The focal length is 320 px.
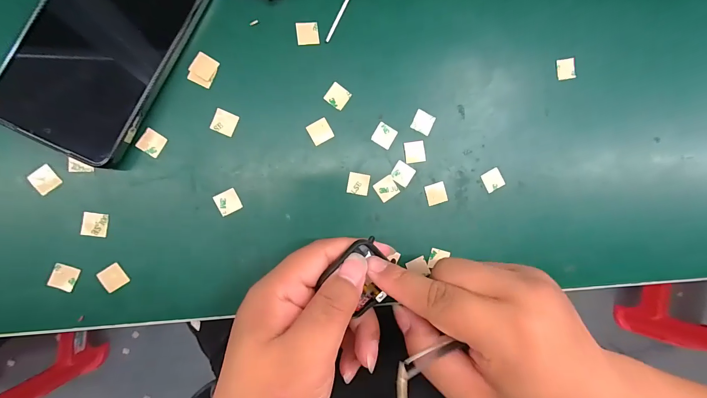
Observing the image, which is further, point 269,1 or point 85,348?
point 85,348

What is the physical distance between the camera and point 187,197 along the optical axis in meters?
0.222

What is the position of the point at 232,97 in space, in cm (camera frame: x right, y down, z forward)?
(-8.4, -7.0, 22.5)

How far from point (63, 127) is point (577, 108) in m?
0.369

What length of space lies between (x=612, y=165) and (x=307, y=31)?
0.871ft

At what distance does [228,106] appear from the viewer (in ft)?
0.738

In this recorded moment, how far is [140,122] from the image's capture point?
0.212 m

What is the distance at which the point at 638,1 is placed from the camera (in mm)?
266

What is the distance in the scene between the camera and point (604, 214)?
0.266m

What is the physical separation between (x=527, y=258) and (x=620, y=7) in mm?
218

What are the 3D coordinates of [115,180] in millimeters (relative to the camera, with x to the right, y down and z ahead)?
(-160, -13, 218)

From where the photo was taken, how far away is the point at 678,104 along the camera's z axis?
27.3 centimetres

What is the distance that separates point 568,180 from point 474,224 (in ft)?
0.288

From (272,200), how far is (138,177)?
0.089 metres

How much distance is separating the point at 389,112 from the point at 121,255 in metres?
0.210

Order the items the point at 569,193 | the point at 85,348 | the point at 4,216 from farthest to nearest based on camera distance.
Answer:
1. the point at 85,348
2. the point at 569,193
3. the point at 4,216

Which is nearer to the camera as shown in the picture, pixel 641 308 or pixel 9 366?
pixel 9 366

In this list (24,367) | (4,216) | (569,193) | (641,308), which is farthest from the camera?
(641,308)

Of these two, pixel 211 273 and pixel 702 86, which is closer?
pixel 211 273

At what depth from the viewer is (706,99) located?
0.275m

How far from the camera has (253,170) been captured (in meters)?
0.226

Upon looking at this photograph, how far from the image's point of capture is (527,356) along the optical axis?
148 millimetres

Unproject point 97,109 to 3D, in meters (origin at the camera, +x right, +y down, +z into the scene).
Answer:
(-0.185, -0.064, 0.234)
